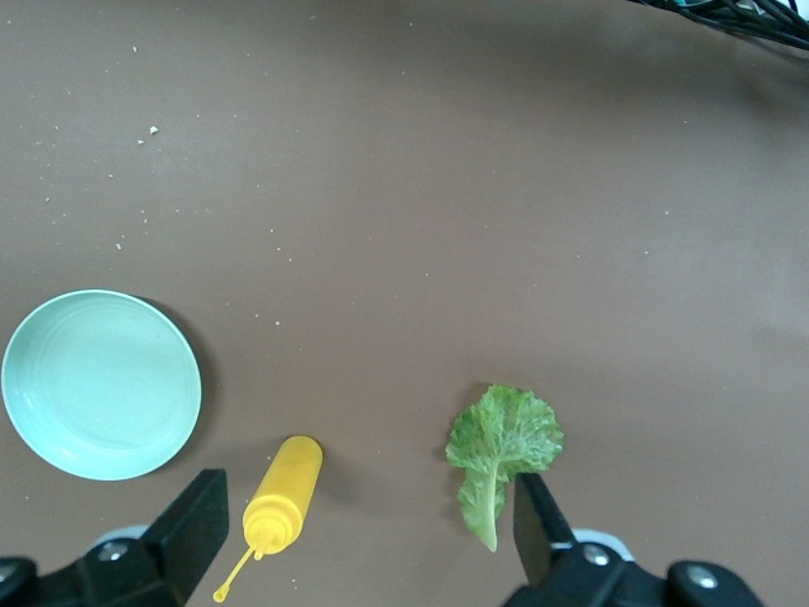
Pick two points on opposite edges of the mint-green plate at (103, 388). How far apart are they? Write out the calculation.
Physical span ≈ 19.7 cm
Opposite edges: (30, 314), (171, 455)
Apparent span = √((171 − 30)² + (455 − 314)²) = 199 px
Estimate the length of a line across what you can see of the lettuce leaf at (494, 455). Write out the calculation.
Physical span ≈ 14.3 cm
Opposite edges: (461, 506), (534, 396)
Apparent span = √((534 − 461)² + (506 − 396)²) = 132 px
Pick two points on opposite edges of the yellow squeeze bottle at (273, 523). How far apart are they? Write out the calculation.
Physical span ≈ 4.7 cm
Opposite edges: (244, 512), (298, 533)
Apparent span = √((298 − 244)² + (533 − 512)²) = 58 px
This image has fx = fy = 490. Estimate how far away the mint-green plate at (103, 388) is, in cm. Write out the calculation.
Distance = focal length × physical span ÷ apparent span = 490 × 19.7 ÷ 199 = 48.5 cm
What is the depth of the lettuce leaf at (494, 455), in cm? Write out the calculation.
Distance = focal length × physical span ÷ apparent span = 490 × 14.3 ÷ 132 = 53.1 cm
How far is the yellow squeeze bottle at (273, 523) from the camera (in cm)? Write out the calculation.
Distance = focal length × physical span ÷ apparent span = 490 × 4.7 ÷ 58 = 39.7 cm
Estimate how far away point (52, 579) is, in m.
0.104
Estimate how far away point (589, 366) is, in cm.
53.0
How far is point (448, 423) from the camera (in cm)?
53.3
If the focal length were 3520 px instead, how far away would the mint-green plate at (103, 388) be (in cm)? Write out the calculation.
Distance = focal length × physical span ÷ apparent span = 3520 × 19.7 ÷ 199 = 348.5 cm
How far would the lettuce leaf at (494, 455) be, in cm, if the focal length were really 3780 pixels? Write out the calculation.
Distance = focal length × physical span ÷ apparent span = 3780 × 14.3 ÷ 132 = 409.5 cm
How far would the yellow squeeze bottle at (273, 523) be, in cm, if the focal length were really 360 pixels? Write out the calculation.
Distance = focal length × physical span ÷ apparent span = 360 × 4.7 ÷ 58 = 29.2 cm
